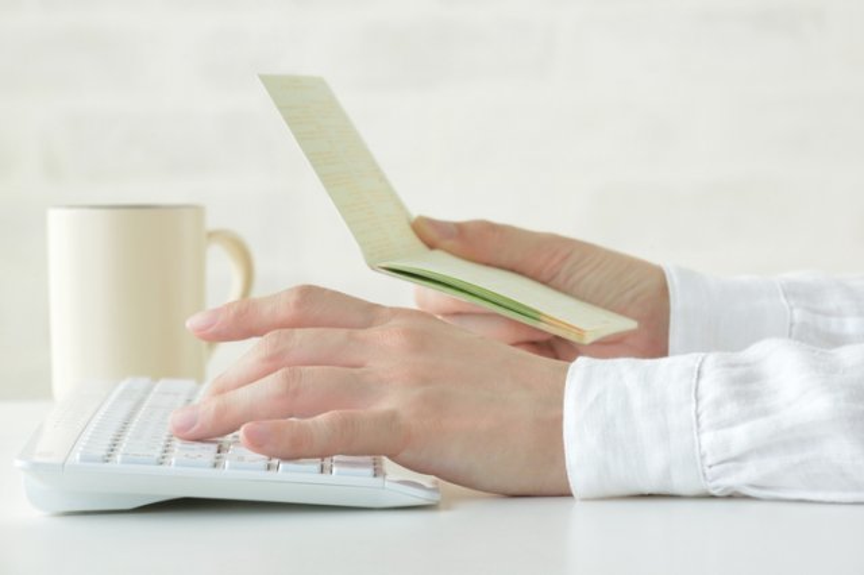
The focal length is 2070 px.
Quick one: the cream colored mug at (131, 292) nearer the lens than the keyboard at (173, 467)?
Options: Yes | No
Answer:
No
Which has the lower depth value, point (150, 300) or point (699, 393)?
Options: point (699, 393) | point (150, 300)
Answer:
point (699, 393)
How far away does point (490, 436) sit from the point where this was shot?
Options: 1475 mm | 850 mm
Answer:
850 mm
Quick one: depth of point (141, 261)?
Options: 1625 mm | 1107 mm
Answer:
1107 mm
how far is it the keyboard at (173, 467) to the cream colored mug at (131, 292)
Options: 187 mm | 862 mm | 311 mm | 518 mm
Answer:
311 mm
